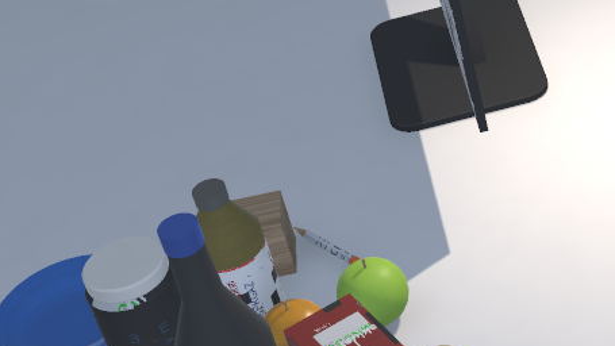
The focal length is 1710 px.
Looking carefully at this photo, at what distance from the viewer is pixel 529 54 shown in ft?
5.944

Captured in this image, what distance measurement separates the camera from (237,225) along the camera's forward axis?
1491 millimetres

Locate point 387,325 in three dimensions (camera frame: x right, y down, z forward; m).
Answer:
(0.071, 0.136, 1.525)

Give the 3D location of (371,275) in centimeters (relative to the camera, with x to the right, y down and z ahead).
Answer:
(5.6, 9.0, 150.4)

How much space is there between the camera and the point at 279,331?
58.27 inches

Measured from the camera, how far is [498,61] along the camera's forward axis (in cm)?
181.6

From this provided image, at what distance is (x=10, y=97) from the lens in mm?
2024

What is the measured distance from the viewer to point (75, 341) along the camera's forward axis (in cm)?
162.1

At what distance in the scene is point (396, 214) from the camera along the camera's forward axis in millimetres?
1663

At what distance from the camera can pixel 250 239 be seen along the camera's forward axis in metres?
1.495

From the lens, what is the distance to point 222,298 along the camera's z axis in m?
1.240

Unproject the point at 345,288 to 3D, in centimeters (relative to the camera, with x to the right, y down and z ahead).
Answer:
(3.3, 10.2, 150.9)
